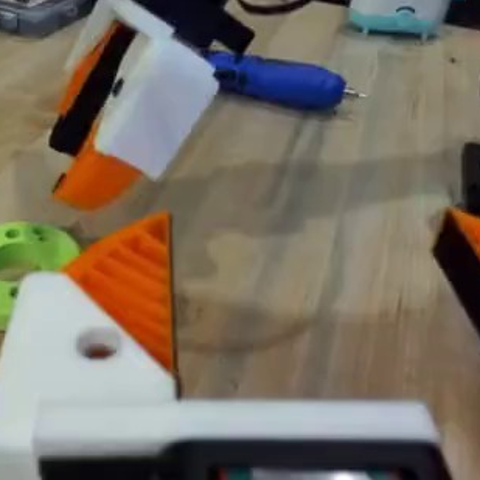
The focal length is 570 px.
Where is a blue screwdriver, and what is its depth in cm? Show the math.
Pixel: (300, 86)
Endpoints: (280, 104), (288, 61)
Span in pixels = sqrt((288 - 280)^2 + (104 - 61)^2) = 44 px
Actual span: about 4.5 cm
Depth = focal length * actual span / span in pixels = 570 * 4.5 / 44 = 58.3 cm
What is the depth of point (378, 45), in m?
0.771
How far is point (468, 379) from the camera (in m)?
0.343
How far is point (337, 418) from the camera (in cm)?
10.2
